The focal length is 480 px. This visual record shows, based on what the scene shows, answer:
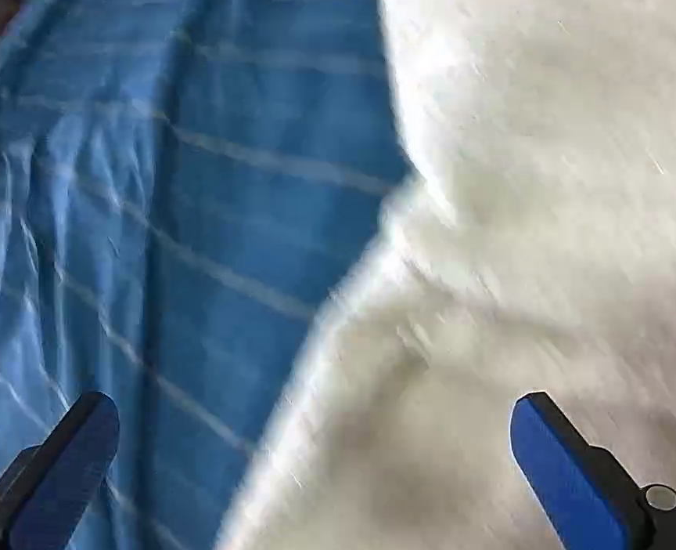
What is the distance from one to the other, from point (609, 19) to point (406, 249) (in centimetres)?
13.4

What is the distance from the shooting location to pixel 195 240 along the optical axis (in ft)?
0.826

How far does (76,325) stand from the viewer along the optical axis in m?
0.268

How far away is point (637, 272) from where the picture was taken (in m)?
0.142

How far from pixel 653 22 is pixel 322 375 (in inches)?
7.96

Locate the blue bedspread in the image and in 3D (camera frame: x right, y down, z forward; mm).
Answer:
(151,208), at (-111, -40, 272)

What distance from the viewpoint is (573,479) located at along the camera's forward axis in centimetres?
8.0

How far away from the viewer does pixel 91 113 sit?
1.104ft

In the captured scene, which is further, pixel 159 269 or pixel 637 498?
pixel 159 269

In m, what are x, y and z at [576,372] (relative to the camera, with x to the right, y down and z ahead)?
(0.084, 0.034, 0.153)

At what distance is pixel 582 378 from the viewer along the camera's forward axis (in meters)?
0.151

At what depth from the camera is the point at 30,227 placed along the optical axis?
12.80 inches

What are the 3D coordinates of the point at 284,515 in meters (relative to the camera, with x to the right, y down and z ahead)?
(-0.019, 0.089, 0.163)

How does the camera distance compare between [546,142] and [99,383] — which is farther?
[99,383]

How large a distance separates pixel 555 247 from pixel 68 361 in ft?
0.888

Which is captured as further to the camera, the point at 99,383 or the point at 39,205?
the point at 39,205

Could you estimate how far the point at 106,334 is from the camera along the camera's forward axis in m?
0.256

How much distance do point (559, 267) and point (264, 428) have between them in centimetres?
13.9
